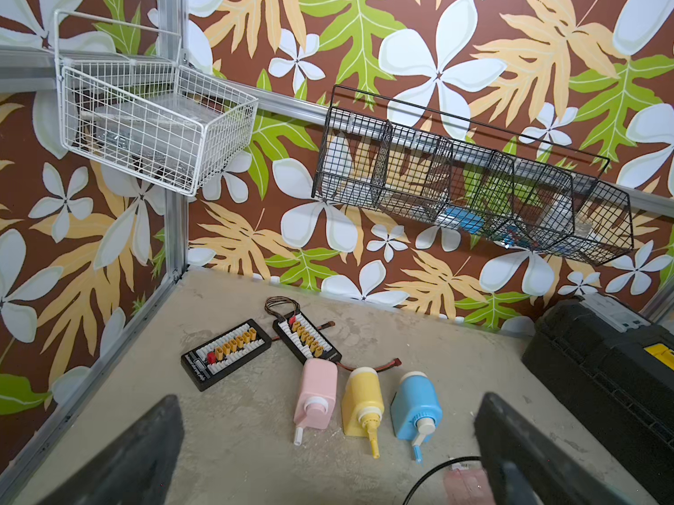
From the fingertips, how far forward (along the gripper axis) is the pink sharpener, in centimeters? Round it. Digits only. 23
how much left or right till im lined up with the pink sharpener
In centimeters, please. Round it. 2 left
